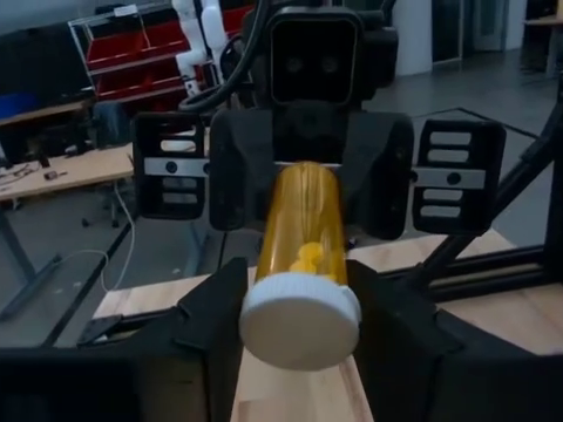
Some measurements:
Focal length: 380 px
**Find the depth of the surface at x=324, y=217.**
roughly 0.111 meters

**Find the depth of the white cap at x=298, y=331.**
roughly 0.084 meters

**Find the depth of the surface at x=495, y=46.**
roughly 5.860 meters

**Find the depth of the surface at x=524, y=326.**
roughly 0.500 meters

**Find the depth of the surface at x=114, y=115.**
roughly 3.249 meters

